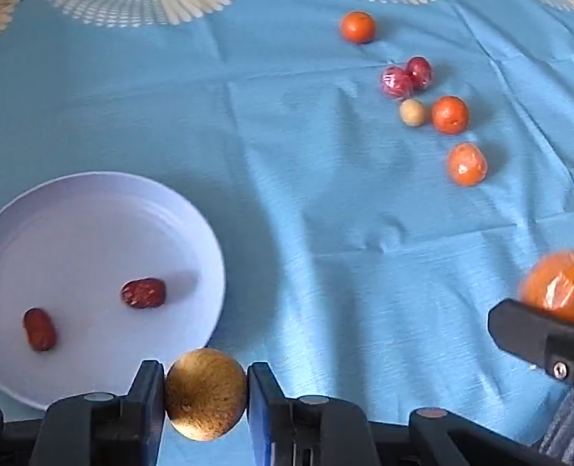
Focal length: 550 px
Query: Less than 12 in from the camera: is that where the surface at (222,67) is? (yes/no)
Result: No.
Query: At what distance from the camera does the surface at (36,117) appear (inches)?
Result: 18.7 in.
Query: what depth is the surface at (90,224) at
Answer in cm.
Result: 40.6 cm.
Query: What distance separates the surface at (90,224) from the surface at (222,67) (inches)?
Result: 9.0 in.
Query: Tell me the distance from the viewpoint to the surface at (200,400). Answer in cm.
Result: 13.5 cm.
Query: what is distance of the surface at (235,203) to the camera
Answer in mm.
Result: 447 mm.
